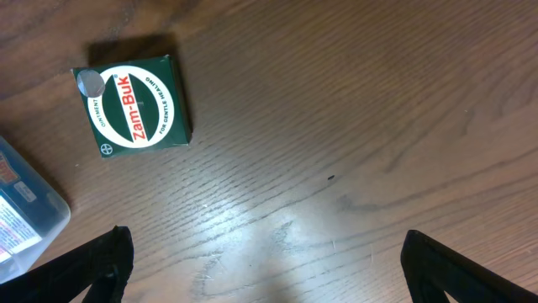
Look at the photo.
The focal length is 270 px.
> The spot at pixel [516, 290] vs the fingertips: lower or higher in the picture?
lower
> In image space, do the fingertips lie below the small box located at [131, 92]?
yes
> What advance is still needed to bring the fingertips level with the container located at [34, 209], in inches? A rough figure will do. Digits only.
4
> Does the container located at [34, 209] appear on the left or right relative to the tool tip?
left
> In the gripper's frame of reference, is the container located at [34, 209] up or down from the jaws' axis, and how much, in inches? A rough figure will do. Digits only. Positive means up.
-2
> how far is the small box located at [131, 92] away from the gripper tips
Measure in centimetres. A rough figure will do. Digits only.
14
